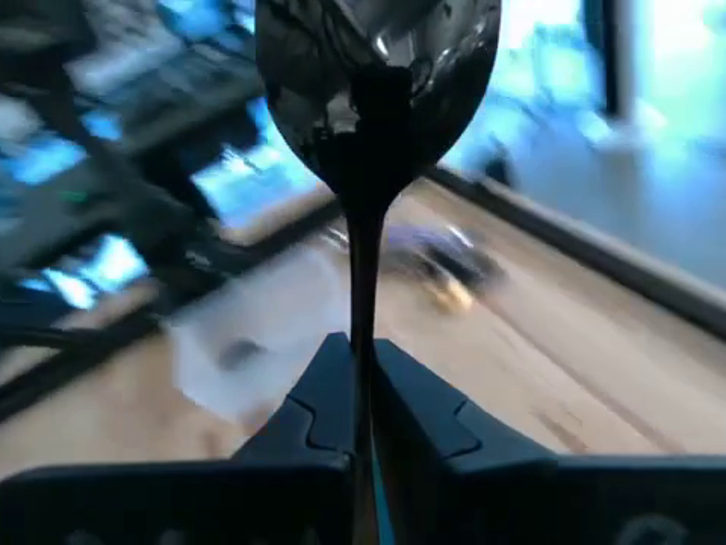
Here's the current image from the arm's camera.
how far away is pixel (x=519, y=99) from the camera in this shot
2751 millimetres.

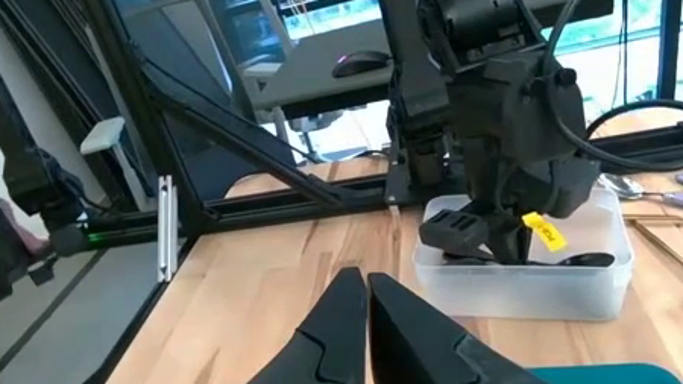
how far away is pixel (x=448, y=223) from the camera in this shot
430 millimetres.

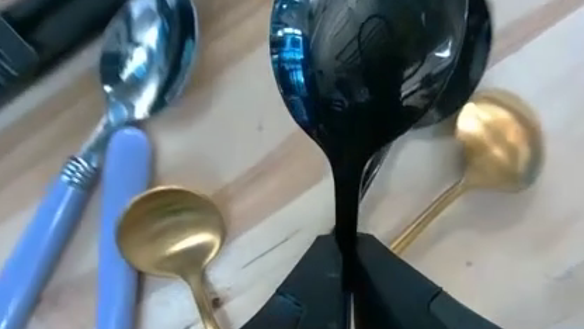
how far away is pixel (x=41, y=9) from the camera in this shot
162 millimetres.

